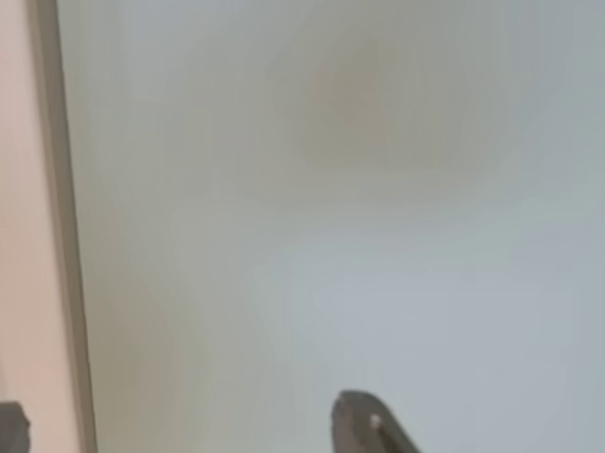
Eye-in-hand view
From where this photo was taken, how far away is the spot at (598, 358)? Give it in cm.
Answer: 41.0
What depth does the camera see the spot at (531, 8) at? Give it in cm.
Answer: 34.2
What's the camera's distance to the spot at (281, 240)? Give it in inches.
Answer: 15.2
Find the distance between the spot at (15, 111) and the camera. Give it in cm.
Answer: 35.9
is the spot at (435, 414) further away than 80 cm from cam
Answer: No
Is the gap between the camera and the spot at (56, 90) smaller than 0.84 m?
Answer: Yes
